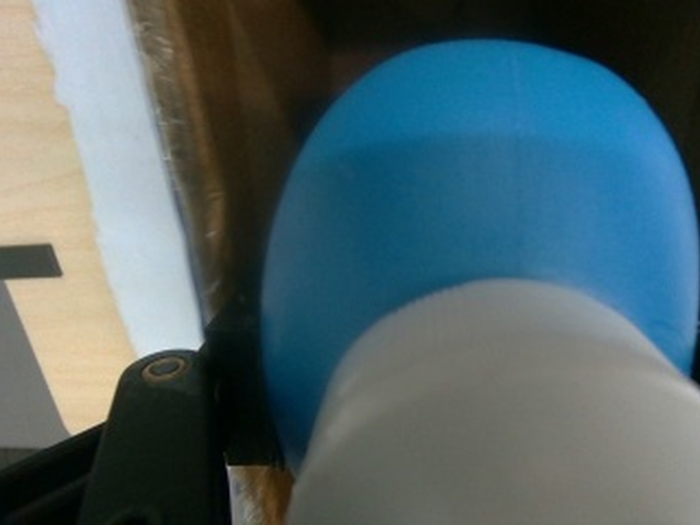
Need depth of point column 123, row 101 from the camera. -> Maybe 0.242 m.
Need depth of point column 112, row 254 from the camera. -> Maybe 0.280 m.
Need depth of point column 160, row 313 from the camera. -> Maybe 0.293 m.
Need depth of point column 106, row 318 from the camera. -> Maybe 0.315 m.
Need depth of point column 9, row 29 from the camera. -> Maybe 0.247 m.
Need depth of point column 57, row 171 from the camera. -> Maybe 0.276 m.
